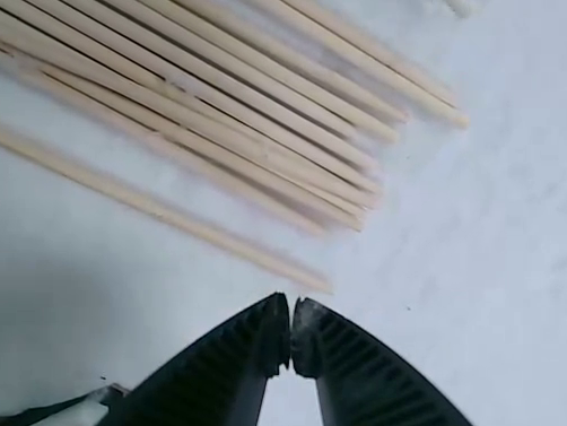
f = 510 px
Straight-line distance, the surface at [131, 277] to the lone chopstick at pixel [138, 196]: 0.034m.
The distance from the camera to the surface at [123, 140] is 0.200m.
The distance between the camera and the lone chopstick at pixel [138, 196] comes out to 0.205m.
